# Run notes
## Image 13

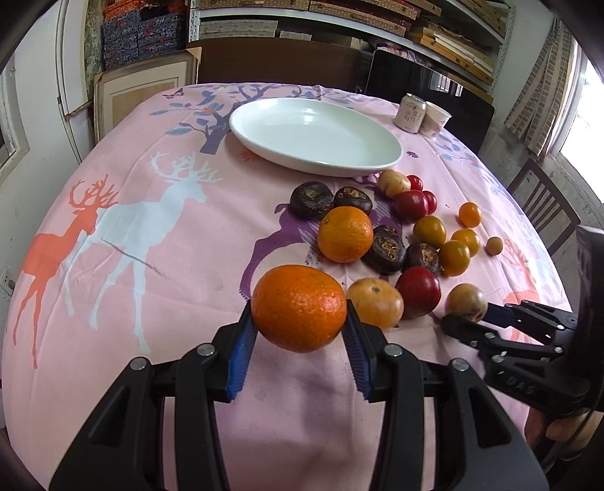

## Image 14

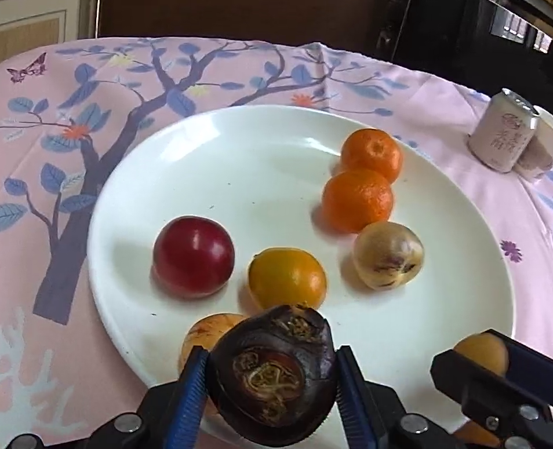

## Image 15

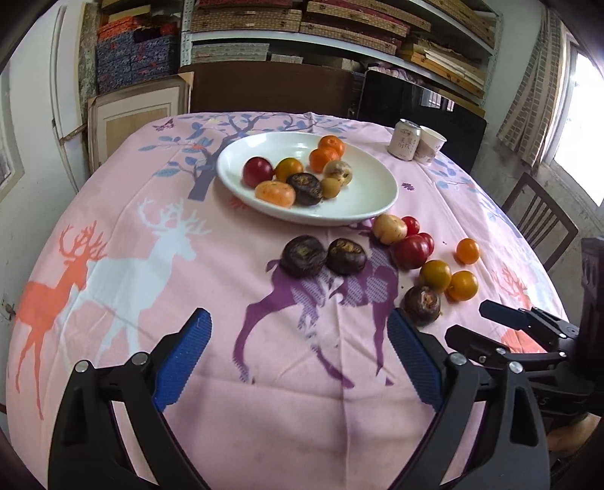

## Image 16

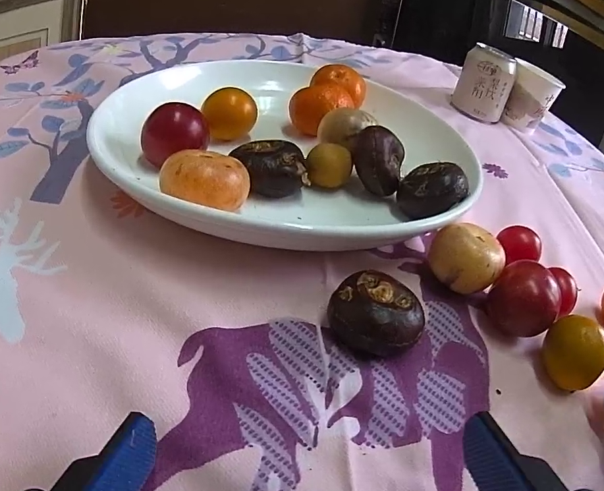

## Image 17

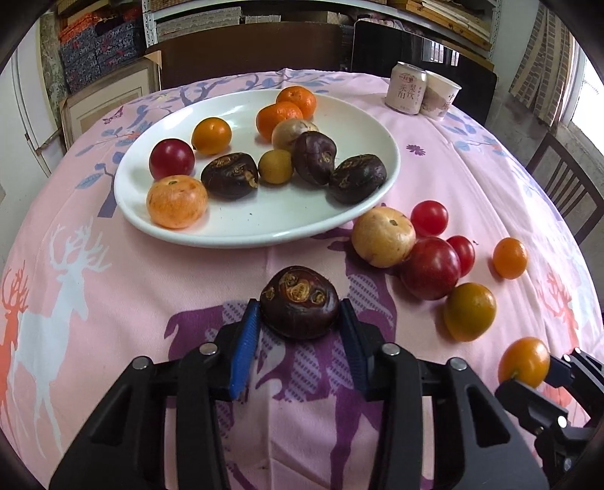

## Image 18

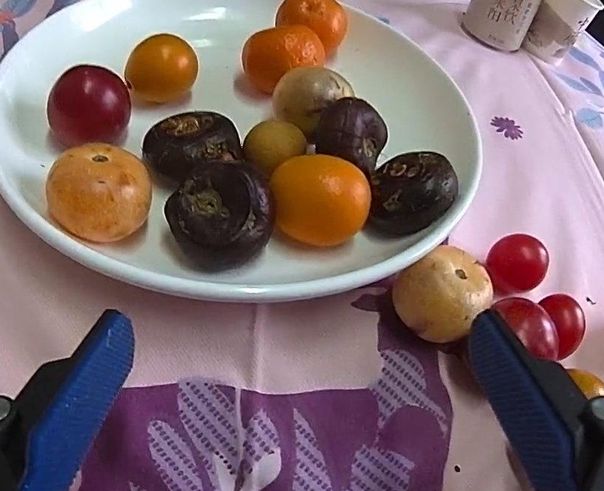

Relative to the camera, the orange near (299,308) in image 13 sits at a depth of 9.0 cm.
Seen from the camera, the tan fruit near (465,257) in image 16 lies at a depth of 18.3 cm.
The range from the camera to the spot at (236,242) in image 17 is 11.1 cm.
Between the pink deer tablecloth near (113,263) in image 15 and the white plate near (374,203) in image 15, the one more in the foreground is the pink deer tablecloth.
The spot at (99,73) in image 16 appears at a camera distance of 36.8 cm.
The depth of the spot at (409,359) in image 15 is 8.5 cm.
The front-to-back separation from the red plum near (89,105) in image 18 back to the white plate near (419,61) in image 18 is 8.7 cm.
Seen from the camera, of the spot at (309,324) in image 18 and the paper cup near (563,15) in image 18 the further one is the paper cup near (563,15) in image 18.
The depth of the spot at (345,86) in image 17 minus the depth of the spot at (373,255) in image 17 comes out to 24.2 cm.
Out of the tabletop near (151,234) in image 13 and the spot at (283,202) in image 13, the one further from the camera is the spot at (283,202) in image 13.
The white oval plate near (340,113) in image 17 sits 23.6 cm from the camera.
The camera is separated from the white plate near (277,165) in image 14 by 26.4 cm.
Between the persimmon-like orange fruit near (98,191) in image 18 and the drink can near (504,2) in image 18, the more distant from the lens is the drink can.
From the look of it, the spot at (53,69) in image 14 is 34.6 cm from the camera.
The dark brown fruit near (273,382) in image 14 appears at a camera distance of 9.8 cm.
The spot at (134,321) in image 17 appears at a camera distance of 11.6 cm.
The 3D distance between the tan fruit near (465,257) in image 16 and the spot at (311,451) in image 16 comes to 11.4 cm.
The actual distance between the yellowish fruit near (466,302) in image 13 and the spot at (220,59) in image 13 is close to 128.6 cm.
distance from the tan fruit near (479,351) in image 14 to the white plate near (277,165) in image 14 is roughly 18.9 cm
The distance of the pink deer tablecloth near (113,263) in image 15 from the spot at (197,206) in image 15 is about 12.4 cm.
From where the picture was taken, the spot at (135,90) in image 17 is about 66.3 cm away.
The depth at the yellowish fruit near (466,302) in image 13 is 14.4 cm.
